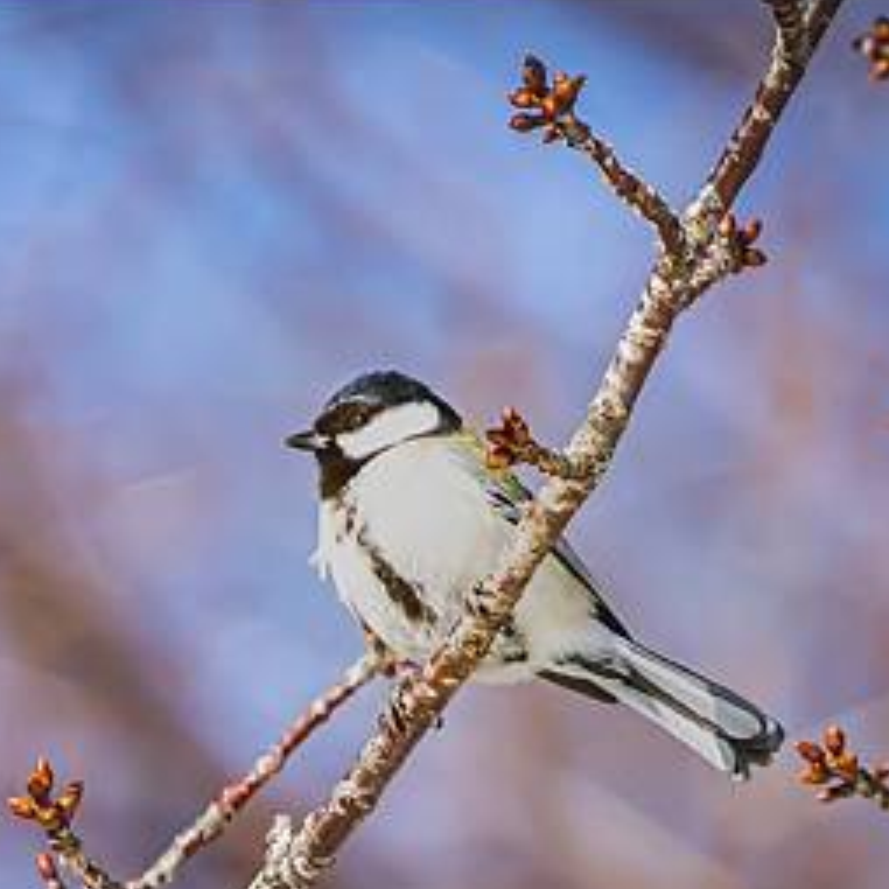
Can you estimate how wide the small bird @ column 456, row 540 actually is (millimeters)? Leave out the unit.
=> 47
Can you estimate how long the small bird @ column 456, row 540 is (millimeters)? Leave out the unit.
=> 130
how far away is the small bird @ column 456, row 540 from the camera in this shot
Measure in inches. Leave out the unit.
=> 28.8
